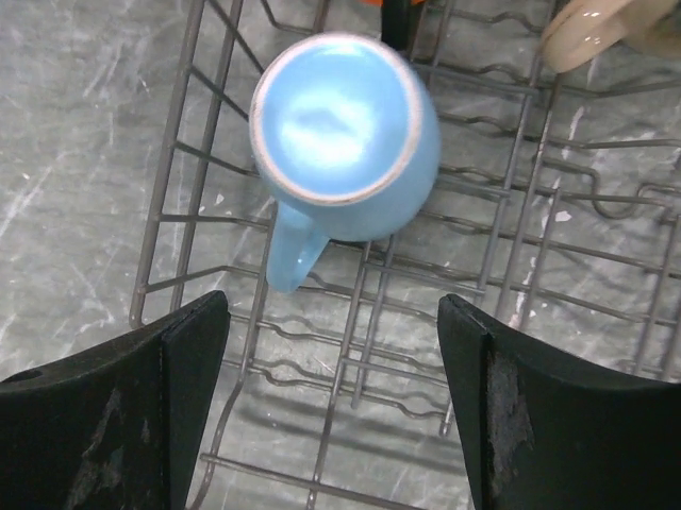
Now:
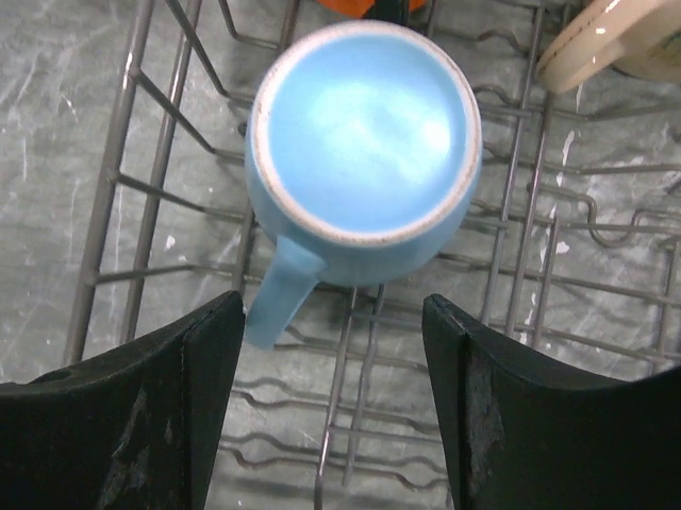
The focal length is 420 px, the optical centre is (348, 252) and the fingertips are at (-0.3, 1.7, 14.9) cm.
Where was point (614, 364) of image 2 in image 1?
[608, 327]
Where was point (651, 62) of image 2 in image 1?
[652, 41]
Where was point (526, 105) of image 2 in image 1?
[534, 83]
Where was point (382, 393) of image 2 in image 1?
[389, 335]
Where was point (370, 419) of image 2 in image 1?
[378, 356]
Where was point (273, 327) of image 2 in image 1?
[291, 277]
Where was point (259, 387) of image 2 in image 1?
[286, 322]
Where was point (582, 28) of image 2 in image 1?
[571, 14]
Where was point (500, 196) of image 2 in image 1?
[505, 166]
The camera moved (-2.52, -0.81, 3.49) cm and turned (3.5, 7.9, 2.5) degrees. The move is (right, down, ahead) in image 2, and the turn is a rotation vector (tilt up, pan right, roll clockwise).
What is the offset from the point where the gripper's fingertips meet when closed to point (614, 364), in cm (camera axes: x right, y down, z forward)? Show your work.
Match in image 1: (608, 327)
Lens distortion: small
Corrected for the turn = (608, 327) rotated by (-3.5, -7.9, -2.5) degrees = (539, 338)
Disparity in x = 539 - 614 = -75 px
Pixels from centre = 539 - 348 = 191 px
Depth = (focal length * move right - pixels from centre * move ahead) / disparity = (420 * (-2.52) - 191 * 3.49) / (-75) = (-1058.4 - 666.59) / (-75) = -1724.99 / (-75) = 23.0 cm
Right of the camera: about 14.7 cm
Down from the camera: about 6.3 cm
From the fingertips = (right, down, depth) - fingertips = (14.7, 6.3, 23.0) - (-0.3, 1.7, 14.9) = (15.0, 4.6, 8.1) cm
Is that point where the fingertips would close? no
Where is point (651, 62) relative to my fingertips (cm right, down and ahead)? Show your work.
Match in image 1: (652, 41)
Lens distortion: small
Corrected for the turn = (652, 41) rotated by (-3.5, -7.9, -2.5) degrees = (557, 77)
Disparity in x = 557 - 651 = -94 px
Pixels from centre = 557 - 348 = 209 px
Depth = (focal length * move right - pixels from centre * move ahead) / disparity = (420 * (-2.52) - 209 * 3.49) / (-94) = (-1058.4 - 729.41) / (-94) = -1787.81 / (-94) = 19.0 cm
Right of the camera: about 13.9 cm
Down from the camera: about -8.7 cm
From the fingertips = (right, down, depth) - fingertips = (13.9, -8.7, 19.0) - (-0.3, 1.7, 14.9) = (14.2, -10.4, 4.1) cm
Is that point where the fingertips would close? no
